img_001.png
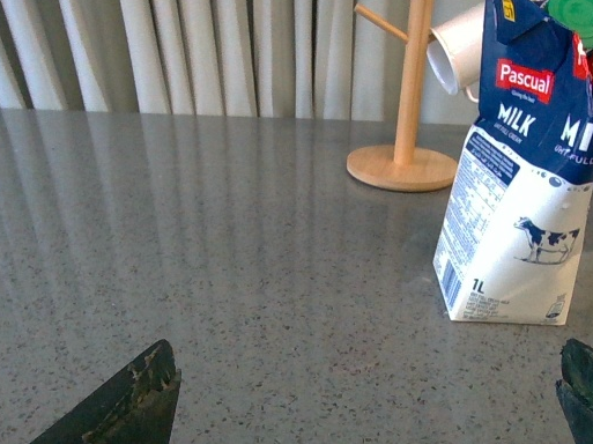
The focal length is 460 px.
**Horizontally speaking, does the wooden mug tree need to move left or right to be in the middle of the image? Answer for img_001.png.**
left

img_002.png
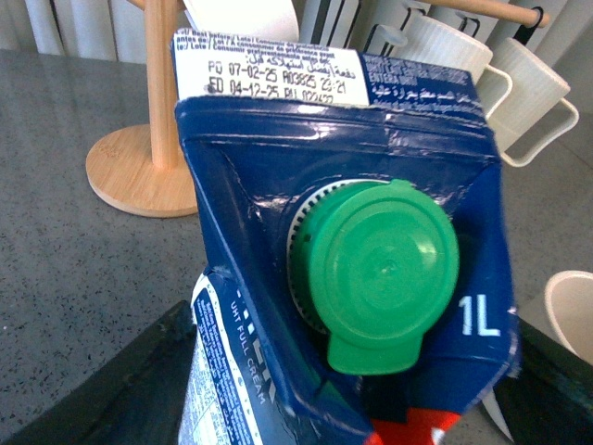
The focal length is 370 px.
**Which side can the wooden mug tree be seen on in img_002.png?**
left

